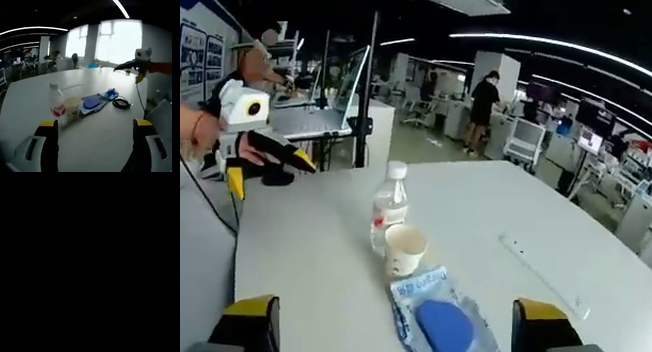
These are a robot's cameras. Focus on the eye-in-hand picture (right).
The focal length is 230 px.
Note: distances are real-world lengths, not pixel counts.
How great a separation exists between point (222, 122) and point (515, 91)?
6.098 meters

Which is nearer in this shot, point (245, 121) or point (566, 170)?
point (245, 121)

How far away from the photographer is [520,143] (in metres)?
2.828

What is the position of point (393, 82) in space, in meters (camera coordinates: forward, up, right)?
(5.488, 2.457, -0.543)

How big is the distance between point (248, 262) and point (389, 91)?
18.439 ft

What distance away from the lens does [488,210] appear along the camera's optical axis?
0.638 m

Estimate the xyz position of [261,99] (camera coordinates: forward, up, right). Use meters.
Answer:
(0.272, 0.127, -0.230)

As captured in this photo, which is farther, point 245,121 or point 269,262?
point 269,262

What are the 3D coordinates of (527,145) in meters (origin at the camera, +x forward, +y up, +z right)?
(2.793, 0.453, 1.519)

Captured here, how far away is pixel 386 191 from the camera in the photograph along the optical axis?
0.360m

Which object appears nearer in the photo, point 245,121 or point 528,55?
point 245,121

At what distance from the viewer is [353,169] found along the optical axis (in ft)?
2.376

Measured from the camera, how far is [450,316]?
0.294 meters

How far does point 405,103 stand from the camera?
5112 millimetres

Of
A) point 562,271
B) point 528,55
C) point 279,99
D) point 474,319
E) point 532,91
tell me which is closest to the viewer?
point 474,319

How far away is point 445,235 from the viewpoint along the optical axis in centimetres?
50.0

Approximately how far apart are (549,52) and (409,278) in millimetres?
5961

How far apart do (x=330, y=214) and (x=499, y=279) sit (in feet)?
1.309

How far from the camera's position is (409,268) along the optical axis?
338 millimetres

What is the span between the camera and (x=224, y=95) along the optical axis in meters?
0.229

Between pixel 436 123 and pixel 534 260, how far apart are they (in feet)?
15.655

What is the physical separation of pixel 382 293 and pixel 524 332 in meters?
0.306

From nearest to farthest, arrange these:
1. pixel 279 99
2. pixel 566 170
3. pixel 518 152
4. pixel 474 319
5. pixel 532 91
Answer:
1. pixel 474 319
2. pixel 279 99
3. pixel 518 152
4. pixel 532 91
5. pixel 566 170
